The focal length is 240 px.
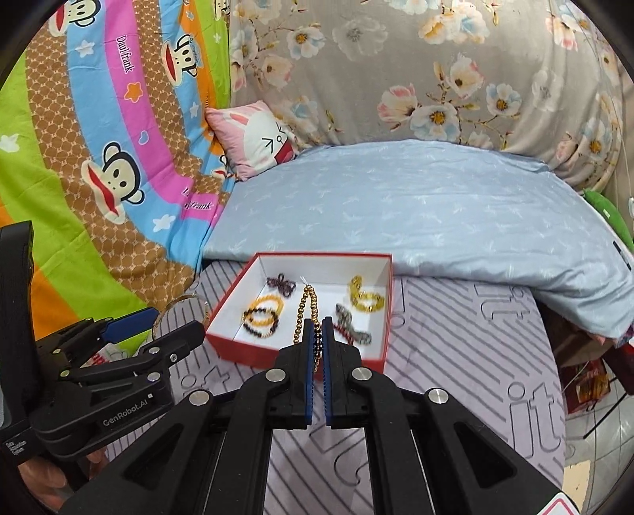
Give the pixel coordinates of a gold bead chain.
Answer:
[307,313]

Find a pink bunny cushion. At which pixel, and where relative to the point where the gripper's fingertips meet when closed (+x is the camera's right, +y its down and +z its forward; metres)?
[257,138], offset (-0.247, -0.554, 0.750)

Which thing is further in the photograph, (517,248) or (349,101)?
(349,101)

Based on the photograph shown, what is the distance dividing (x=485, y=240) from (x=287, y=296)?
1.257 ft

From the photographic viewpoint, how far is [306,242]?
473 millimetres

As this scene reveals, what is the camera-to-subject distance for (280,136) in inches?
38.60

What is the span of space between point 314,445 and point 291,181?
743 mm

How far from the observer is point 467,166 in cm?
71.1

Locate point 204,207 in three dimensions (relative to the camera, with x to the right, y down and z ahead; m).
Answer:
(-0.319, -0.164, 0.620)

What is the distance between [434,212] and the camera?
1.612ft

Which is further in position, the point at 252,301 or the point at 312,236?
the point at 312,236

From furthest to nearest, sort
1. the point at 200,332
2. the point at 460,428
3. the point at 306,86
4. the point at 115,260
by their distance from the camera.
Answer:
the point at 306,86 > the point at 115,260 > the point at 200,332 > the point at 460,428

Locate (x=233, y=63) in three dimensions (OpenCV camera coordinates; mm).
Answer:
(-374, -902, 760)

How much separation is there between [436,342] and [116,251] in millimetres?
605

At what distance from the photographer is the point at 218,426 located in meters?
0.061

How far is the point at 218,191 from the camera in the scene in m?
0.684

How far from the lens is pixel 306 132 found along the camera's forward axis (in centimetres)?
104.8

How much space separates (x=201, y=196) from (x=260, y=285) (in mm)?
413

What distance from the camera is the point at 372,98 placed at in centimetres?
84.3
